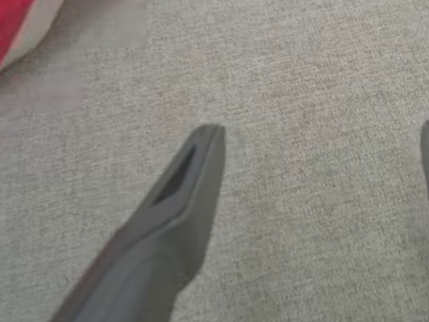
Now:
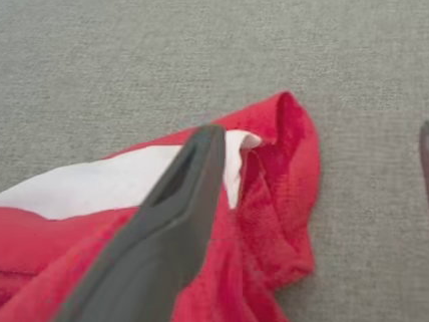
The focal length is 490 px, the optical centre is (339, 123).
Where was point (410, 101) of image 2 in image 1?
out of view
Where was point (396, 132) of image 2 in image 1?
out of view
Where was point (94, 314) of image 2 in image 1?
on the gripper
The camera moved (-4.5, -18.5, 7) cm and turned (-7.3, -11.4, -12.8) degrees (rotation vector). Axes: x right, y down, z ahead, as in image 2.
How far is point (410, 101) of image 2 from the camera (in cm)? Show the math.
In image 1: out of view, so can't triangulate
Depth ≈ 22.4 cm
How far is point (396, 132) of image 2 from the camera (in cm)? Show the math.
In image 1: out of view, so can't triangulate
Depth ≈ 21.4 cm
